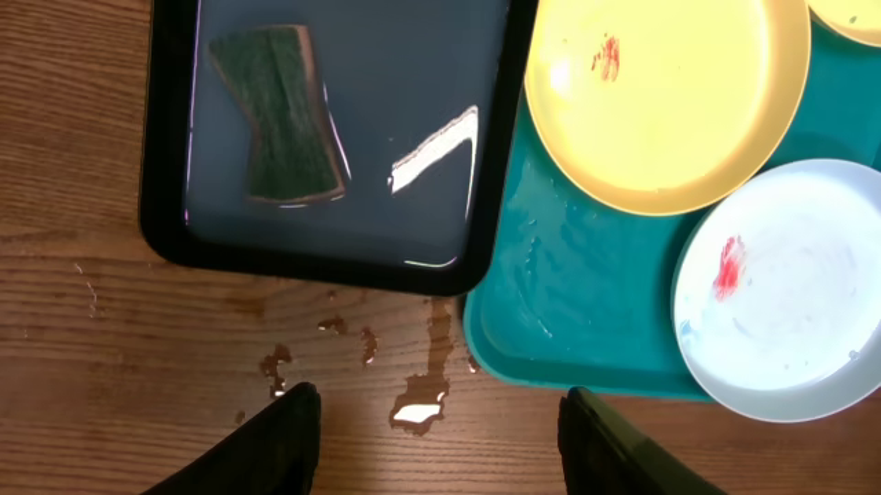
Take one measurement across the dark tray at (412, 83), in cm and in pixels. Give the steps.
Actual size ≈ 18.8 cm
Edge pixels: (145, 128), (509, 149)
Size in the image = √((509 - 145)² + (149 - 128)²) = 365 px
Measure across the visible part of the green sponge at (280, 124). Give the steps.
Actual size ≈ 9.2 cm
Edge pixels: (254, 28), (302, 204)
Size in the image = √((302 - 254)² + (204 - 28)²) = 182 px
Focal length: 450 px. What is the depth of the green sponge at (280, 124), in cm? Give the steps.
Depth = focal length · actual size / size in the image = 450 · 9.2 / 182 = 22.7 cm
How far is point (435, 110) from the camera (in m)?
0.269
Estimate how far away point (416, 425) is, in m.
0.313
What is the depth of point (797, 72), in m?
0.279
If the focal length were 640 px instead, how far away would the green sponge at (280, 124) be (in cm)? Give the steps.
Depth = focal length · actual size / size in the image = 640 · 9.2 / 182 = 32.4 cm
